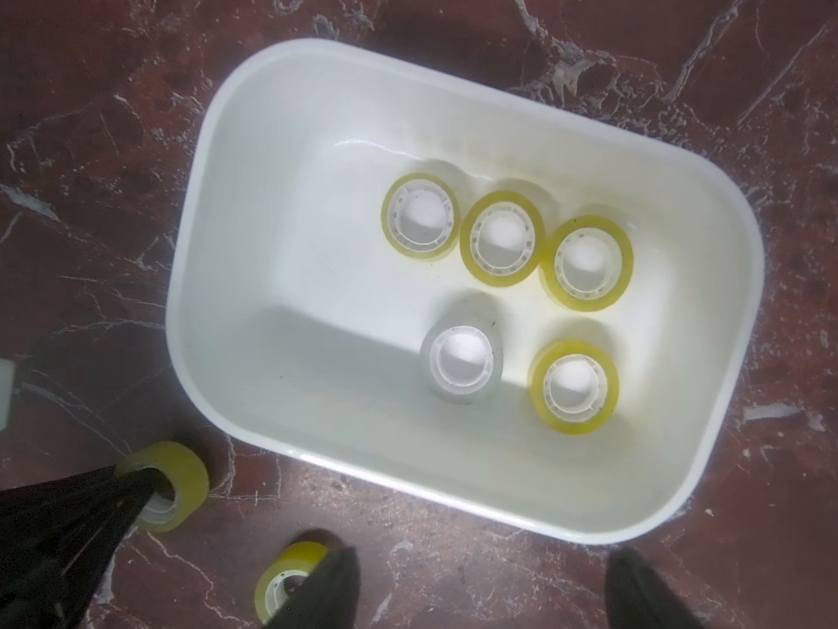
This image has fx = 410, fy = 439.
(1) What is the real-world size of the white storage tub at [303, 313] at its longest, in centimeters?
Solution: 24.6 centimeters
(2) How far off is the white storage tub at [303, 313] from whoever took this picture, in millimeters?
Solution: 239 millimeters
